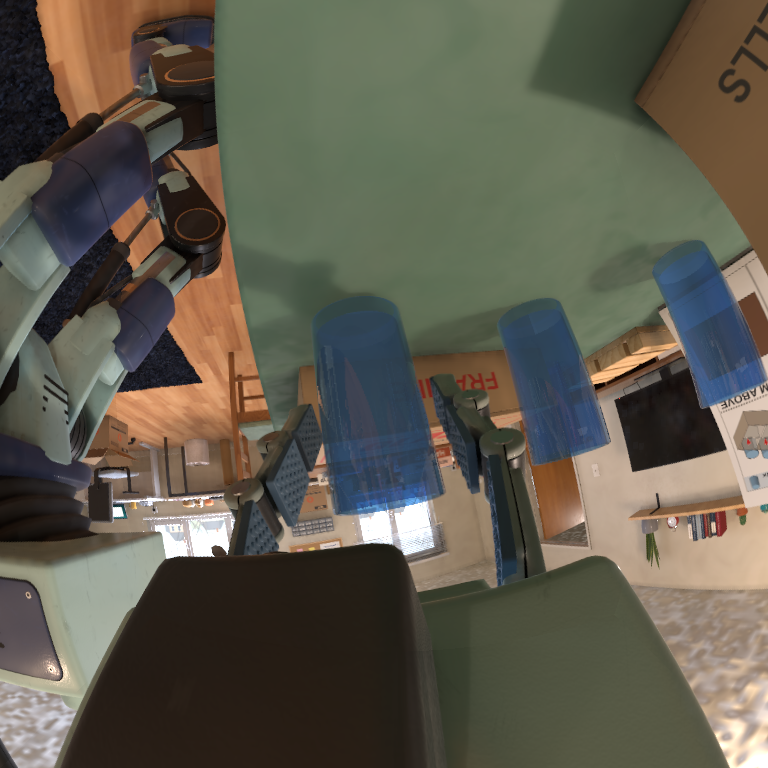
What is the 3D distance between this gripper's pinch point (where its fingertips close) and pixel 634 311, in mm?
279

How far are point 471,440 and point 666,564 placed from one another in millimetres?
3252

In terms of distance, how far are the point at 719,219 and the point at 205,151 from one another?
1.035 m

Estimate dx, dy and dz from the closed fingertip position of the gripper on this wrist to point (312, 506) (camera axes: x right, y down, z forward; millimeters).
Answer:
(-825, 1401, 3558)

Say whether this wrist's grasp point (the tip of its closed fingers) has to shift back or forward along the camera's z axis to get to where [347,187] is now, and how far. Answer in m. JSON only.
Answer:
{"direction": "back", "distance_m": 0.068}

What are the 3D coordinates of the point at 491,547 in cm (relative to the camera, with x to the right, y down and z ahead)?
(161.2, 245.1, 454.0)

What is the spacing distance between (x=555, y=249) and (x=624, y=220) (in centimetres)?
4.4

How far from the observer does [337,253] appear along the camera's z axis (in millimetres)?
136

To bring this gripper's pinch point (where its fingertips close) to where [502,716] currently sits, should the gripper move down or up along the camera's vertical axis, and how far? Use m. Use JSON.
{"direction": "down", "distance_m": 0.016}

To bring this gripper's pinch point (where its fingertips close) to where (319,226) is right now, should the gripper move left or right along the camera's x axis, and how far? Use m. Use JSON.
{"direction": "left", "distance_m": 0.020}

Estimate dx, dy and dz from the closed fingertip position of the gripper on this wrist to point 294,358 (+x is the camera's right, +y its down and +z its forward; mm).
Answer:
(-58, -39, 61)

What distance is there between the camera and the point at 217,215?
481mm

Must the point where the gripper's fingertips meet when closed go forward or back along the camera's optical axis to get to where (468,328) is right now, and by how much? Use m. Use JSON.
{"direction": "forward", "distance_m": 0.070}

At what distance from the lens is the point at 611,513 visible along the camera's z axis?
2.514 m

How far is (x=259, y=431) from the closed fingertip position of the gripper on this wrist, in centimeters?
189.2

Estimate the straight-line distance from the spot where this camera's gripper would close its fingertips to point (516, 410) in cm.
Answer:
16.6

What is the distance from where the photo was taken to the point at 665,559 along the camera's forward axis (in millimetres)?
1875

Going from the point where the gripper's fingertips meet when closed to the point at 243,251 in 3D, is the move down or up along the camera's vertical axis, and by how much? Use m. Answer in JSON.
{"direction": "up", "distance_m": 0.074}

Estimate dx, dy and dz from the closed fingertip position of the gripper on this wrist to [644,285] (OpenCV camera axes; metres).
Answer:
(0.214, -0.100, 0.039)

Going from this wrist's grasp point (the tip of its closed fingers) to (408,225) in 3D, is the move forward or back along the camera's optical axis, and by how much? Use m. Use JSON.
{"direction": "back", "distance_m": 0.044}
